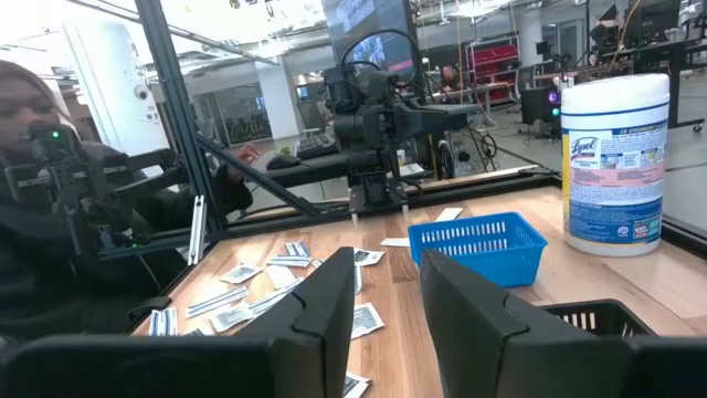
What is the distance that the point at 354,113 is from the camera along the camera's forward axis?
652 millimetres

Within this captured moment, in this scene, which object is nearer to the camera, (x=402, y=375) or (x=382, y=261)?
(x=402, y=375)

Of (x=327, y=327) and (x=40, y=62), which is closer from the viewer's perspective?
(x=327, y=327)

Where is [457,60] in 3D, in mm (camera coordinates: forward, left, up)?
(4739, -1396, 1860)

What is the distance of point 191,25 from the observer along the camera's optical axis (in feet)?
14.521

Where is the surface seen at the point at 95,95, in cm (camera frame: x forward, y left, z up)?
(345.8, 251.7, 101.9)

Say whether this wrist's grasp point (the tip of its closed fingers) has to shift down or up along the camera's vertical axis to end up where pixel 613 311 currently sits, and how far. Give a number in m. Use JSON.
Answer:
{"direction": "down", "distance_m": 0.069}

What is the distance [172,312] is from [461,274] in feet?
1.795

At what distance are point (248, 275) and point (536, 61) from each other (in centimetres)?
541.2

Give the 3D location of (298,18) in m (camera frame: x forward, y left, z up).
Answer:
(4.655, 0.711, 2.379)

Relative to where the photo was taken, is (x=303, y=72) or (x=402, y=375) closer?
(x=402, y=375)

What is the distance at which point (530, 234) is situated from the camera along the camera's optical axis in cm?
42.8

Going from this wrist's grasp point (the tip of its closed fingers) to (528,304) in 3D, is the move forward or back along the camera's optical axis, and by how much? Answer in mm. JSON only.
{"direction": "back", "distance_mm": 40}

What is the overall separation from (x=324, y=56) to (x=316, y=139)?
388.8 cm

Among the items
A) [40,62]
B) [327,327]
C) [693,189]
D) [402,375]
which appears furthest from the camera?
[40,62]

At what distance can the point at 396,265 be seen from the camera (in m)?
0.543

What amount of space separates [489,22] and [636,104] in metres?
5.065

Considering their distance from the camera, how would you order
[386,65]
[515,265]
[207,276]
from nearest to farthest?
[515,265] < [207,276] < [386,65]

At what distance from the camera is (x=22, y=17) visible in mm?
3317

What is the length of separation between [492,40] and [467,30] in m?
0.359

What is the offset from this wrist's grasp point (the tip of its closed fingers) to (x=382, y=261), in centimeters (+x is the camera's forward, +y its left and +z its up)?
(45.4, -3.6, -7.8)

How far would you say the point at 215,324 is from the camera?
1.545 feet

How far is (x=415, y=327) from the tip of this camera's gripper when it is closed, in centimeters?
31.9

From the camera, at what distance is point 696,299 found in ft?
1.196

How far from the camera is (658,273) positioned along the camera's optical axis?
0.408m

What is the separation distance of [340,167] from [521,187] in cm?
54.0

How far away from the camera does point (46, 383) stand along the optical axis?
36 millimetres
